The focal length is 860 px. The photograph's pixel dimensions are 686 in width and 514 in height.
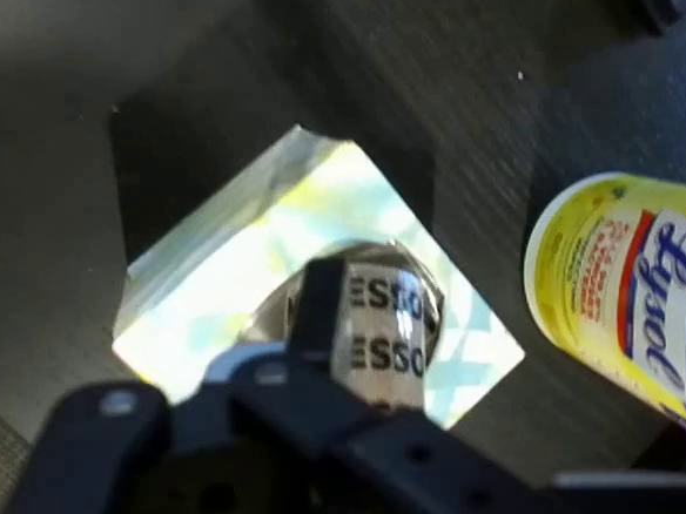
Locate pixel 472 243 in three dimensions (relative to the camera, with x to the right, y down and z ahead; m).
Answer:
(0.073, -0.008, 0.476)

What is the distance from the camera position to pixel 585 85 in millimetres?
472

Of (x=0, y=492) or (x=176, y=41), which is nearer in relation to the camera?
(x=176, y=41)

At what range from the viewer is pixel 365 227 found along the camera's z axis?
0.33 meters

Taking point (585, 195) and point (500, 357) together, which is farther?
point (585, 195)

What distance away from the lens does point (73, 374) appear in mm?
448

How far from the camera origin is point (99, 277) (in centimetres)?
43.9

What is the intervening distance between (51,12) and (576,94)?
0.27m

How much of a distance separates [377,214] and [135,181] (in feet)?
0.52

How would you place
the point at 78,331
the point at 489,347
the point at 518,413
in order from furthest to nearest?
the point at 518,413, the point at 78,331, the point at 489,347

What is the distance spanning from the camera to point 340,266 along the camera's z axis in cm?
15.1

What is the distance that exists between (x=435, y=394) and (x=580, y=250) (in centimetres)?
12.2

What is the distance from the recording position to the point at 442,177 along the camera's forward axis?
46.5 centimetres

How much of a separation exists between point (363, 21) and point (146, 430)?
0.36 meters

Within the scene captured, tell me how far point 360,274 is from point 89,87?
0.604 feet

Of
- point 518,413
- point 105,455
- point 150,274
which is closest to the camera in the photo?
point 105,455

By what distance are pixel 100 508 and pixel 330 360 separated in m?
0.04

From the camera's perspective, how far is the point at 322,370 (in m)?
0.12

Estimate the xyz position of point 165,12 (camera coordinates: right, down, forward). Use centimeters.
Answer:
(-8.5, -11.9, 42.1)

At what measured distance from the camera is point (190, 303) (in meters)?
0.32

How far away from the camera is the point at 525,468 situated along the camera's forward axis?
51.0cm

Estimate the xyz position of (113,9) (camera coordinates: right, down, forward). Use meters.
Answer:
(-0.108, -0.118, 0.416)

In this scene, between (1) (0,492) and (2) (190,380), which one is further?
(1) (0,492)
